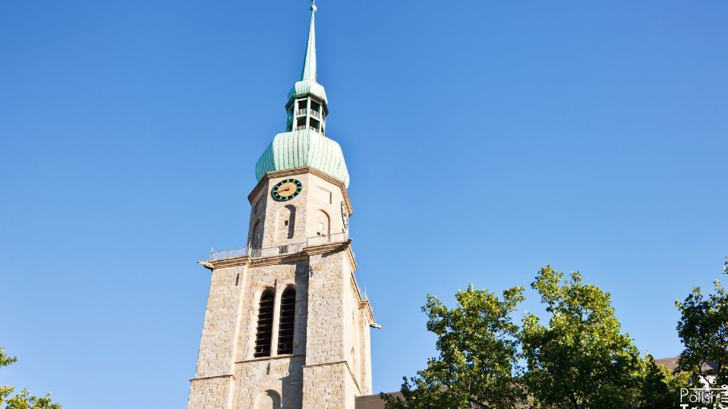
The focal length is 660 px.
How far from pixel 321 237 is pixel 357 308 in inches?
208

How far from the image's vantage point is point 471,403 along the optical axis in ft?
75.9

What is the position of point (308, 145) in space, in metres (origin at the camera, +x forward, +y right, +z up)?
(45.90, -3.88, 4.14)

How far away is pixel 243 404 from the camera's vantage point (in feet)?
108

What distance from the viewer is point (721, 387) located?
1747 centimetres

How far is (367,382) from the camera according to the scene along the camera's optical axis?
39.2 meters

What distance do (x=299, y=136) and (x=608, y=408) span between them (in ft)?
109

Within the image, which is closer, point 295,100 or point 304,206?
point 304,206

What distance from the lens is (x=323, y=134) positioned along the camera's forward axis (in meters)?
50.0

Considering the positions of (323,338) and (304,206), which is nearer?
(323,338)

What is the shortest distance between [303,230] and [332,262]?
478cm

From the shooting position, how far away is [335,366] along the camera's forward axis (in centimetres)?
3289

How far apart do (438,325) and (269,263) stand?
17.5 m

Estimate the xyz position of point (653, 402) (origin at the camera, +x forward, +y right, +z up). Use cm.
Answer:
(1767, 777, -532)

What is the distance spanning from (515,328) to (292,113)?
32097 millimetres

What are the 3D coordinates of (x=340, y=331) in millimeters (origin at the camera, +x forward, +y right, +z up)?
(34360, -1237, -6672)

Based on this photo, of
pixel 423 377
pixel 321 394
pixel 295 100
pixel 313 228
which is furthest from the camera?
pixel 295 100

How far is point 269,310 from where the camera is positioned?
1480 inches

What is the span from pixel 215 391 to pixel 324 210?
14831 mm

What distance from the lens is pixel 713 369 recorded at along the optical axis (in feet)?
60.6

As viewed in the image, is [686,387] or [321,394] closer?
[686,387]

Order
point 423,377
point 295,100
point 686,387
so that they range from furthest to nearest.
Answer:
point 295,100 → point 423,377 → point 686,387

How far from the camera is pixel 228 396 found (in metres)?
32.9
